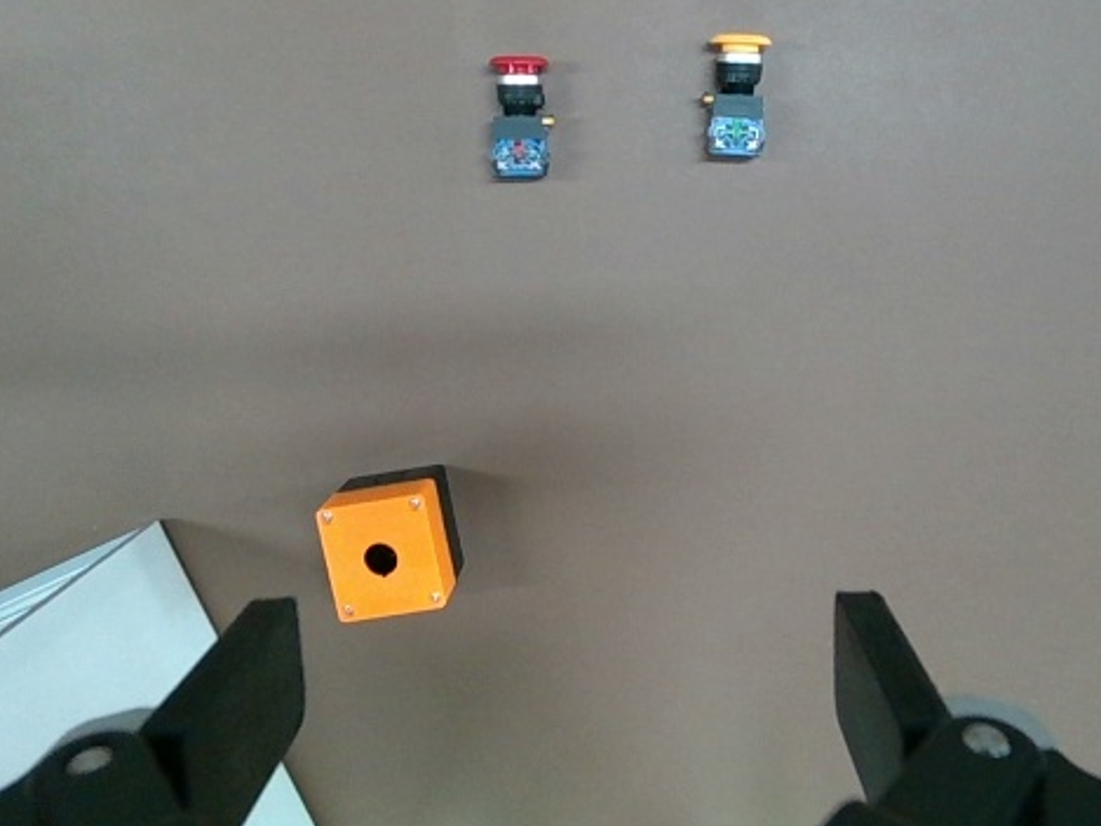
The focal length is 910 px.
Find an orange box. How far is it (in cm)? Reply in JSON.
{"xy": [390, 536], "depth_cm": 58.5}
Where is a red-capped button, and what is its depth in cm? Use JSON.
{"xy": [510, 64], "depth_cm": 58.0}
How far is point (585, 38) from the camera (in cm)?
60.2
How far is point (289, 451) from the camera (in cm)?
64.2
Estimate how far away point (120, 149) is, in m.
0.617
